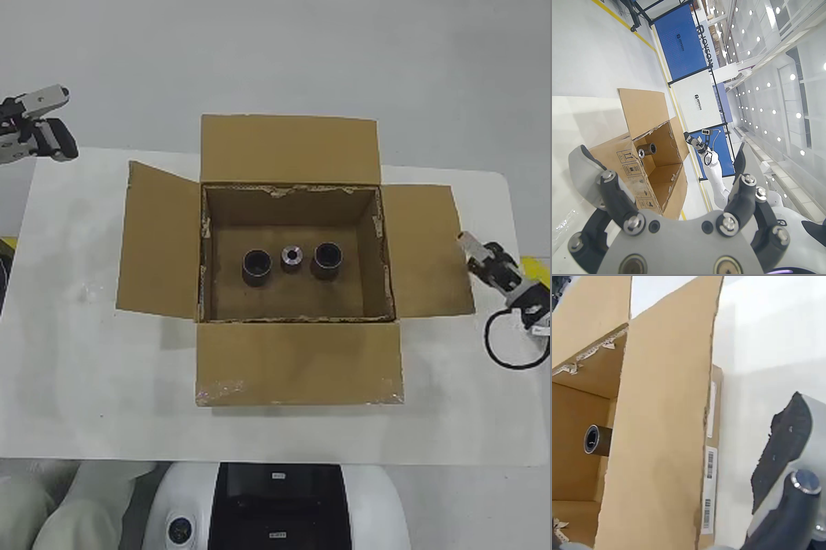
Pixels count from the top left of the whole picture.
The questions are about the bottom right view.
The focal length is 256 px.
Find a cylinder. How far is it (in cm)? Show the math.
Position in the image: (593, 440)
Endpoints: (595, 454), (599, 426)
Apparent span = √((599 - 595)² + (454 - 426)²) = 28 px
Physical span ≈ 4.8 cm
Distance from the camera = focal length × physical span / apparent span = 256 × 4.8 / 28 = 43.9 cm
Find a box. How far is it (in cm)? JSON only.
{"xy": [666, 392], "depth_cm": 17.5}
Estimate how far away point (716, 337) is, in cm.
38.8
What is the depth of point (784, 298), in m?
0.311
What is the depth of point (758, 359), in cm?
32.0
